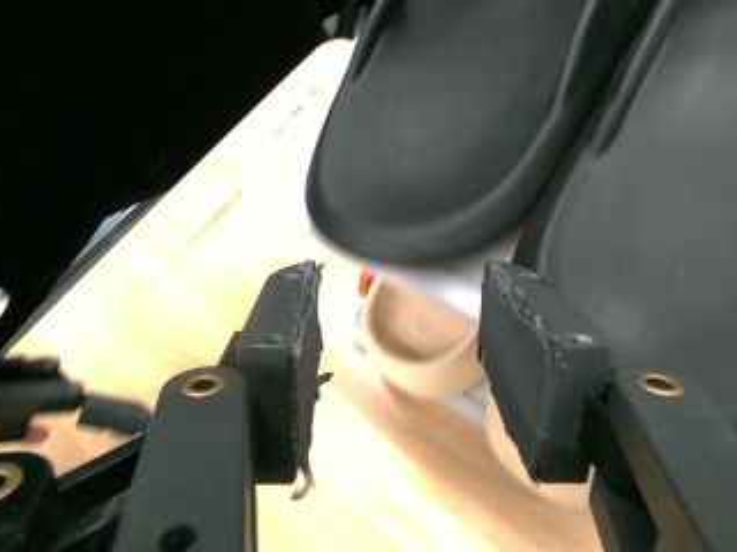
1. If you measured straight from the beige shoe at <415, 339> to the black slippers at <450, 127> with a ruler, what would you get? A rough figure will do.
Approx. 0.14m
2. If you measured straight from pixel <286, 491> to pixel <143, 152> with a ruler, what would you get? A rough figure will do.
Approx. 1.14m
3. If you measured straight from pixel <70, 297> to pixel <190, 65> with a ruler, what would you get? A rough figure will do.
Approx. 0.91m
4. If you measured straight from pixel <309, 47> to pixel <284, 224> with a ruler, what would you get? A rough figure will do.
Approx. 1.12m
5. Is the black slippers at <450, 127> in front of the beige shoe at <415, 339>, as seen from the camera?
Yes
6. For this image, determine the depth of pixel <284, 224>. A rough figure will do.
Approx. 0.43m
7. Give the depth of pixel <309, 47> relative to the camera. A rough figure will do.
Approx. 1.38m
8. Estimate the camera's range to pixel <466, 215>. A rough figure will do.
Approx. 0.18m
